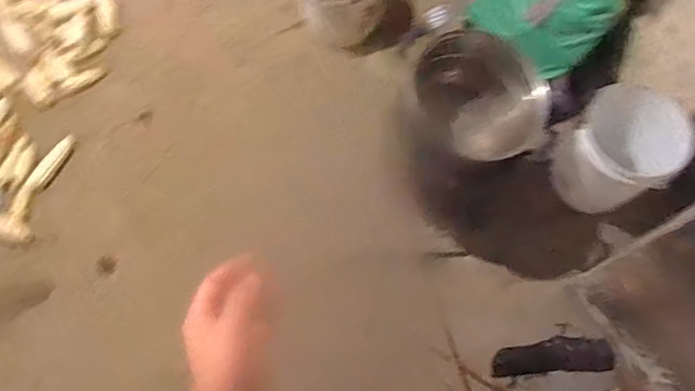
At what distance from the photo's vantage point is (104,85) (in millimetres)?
1664

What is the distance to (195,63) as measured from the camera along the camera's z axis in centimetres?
173.9

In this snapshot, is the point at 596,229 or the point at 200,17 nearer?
the point at 596,229

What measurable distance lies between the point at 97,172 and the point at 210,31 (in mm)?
619

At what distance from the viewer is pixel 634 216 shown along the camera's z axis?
58.74 inches

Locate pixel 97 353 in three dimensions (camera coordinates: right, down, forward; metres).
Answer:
(-0.729, 0.463, 1.513)

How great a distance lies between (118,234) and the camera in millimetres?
1598

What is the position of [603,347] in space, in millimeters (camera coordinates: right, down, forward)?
(668, 398, 1253)

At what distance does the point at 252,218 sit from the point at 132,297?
1.452ft

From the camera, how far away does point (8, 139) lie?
1.60m

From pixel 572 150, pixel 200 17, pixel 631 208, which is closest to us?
pixel 572 150

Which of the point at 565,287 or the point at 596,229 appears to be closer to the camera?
the point at 565,287

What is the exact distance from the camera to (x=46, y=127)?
1.61 meters

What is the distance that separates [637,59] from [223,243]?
1.41 m

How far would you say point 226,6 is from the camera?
6.129 ft

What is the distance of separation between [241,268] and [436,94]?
87.2 cm

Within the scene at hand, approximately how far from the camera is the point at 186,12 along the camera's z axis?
5.953 feet

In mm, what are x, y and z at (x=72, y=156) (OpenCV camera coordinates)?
(-833, -117, 1594)

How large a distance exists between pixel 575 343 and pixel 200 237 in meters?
1.20

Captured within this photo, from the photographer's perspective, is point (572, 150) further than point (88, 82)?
No

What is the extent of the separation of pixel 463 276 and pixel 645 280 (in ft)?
1.62

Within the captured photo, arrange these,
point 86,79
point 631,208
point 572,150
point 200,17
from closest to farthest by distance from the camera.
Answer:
point 572,150 → point 631,208 → point 86,79 → point 200,17

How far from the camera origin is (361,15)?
1675 millimetres
